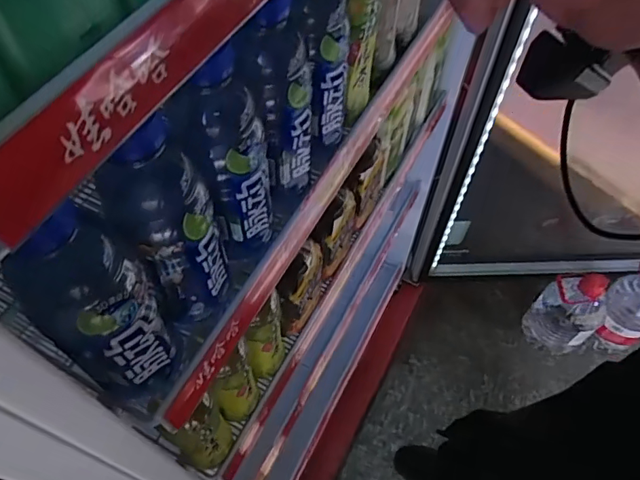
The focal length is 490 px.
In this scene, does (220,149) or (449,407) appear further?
(449,407)

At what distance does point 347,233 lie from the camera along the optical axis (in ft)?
2.252

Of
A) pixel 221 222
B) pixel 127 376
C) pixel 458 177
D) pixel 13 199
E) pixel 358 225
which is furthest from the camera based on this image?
pixel 458 177

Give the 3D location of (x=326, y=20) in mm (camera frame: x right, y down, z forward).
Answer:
(4, -179, 410)

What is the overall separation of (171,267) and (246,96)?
0.128m

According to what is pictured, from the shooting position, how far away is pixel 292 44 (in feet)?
1.197

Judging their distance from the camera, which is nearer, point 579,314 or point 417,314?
point 579,314

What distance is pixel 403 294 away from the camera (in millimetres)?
1398

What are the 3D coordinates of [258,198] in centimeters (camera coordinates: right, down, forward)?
(-4.9, -3.3, 38.6)

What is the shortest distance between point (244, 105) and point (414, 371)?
1.297 metres

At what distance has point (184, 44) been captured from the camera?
0.713 ft

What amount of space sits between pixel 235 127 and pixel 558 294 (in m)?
1.315

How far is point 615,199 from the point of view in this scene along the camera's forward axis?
6.254 ft

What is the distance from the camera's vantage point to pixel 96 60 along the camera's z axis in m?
0.182

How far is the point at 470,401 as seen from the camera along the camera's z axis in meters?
1.432

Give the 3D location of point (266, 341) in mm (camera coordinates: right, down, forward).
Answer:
(-63, 119, 559)

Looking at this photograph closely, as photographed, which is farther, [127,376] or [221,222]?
[221,222]

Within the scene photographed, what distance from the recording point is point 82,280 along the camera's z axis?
257 mm

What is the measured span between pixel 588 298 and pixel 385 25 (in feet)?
3.550

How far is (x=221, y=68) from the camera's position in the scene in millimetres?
302

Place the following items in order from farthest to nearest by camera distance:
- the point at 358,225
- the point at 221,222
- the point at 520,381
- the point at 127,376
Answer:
the point at 520,381
the point at 358,225
the point at 221,222
the point at 127,376

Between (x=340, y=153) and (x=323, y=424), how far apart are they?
34.49 inches

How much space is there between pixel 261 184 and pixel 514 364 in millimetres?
1386
